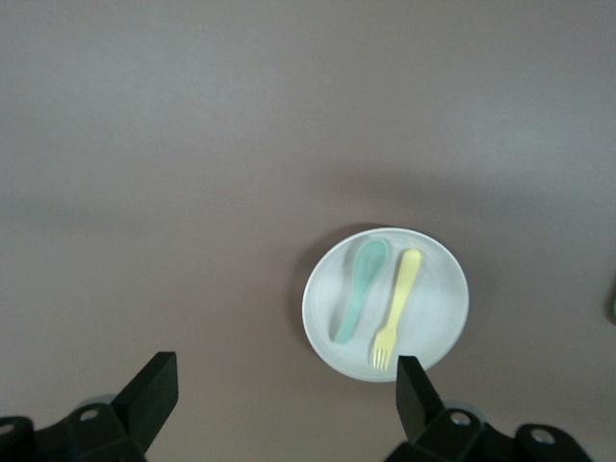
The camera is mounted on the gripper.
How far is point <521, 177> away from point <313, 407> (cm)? approx. 39.7 cm
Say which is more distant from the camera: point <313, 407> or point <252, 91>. point <313, 407>
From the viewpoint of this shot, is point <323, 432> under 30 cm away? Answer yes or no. no
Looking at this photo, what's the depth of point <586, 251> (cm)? approx. 46.4 cm
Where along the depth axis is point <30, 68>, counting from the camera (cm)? approx. 39.0 cm
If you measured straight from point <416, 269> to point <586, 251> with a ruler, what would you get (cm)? approx. 21.9 cm
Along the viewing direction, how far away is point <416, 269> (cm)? approx. 45.5 cm
